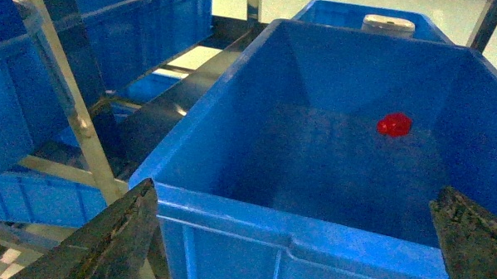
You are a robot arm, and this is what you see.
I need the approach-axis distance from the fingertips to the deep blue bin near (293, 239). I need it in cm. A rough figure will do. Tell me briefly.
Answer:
6cm.
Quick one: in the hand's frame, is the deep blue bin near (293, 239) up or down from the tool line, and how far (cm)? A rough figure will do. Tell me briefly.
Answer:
Target offset 9cm down.
